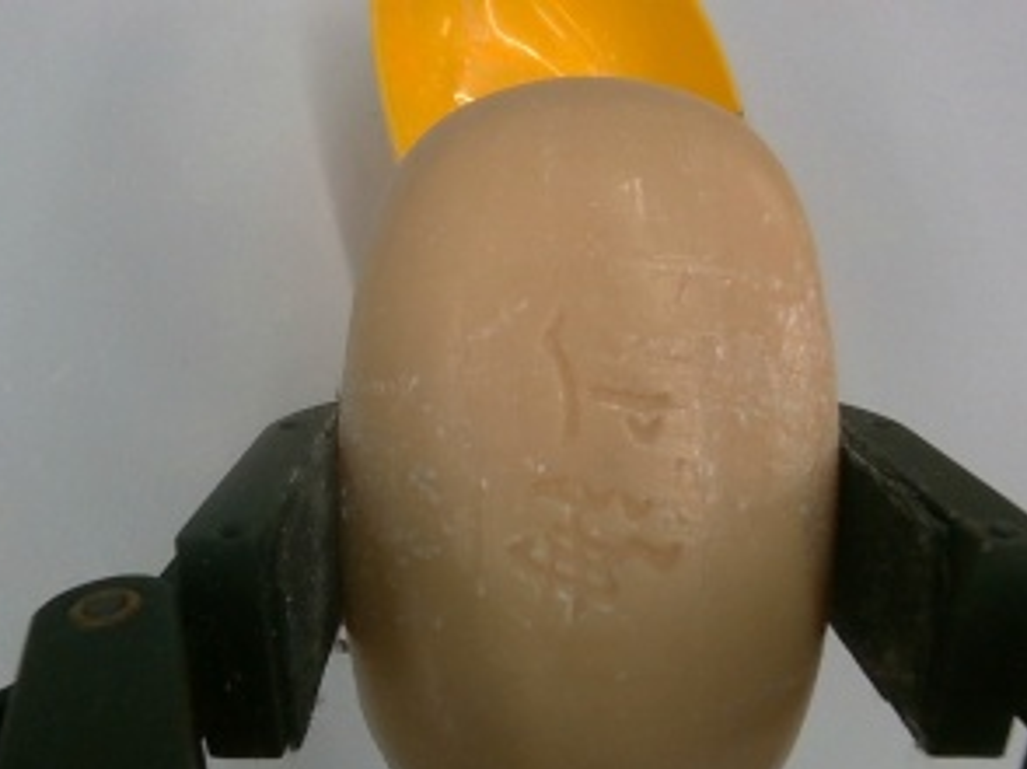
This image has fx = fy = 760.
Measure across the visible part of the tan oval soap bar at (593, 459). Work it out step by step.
True span: about 5.3 cm
Edge pixels: (344, 459), (833, 459)
Span in pixels = 833 - 344 = 489 px
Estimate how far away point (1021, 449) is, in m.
0.22
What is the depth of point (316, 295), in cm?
20.1
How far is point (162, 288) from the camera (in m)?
0.20
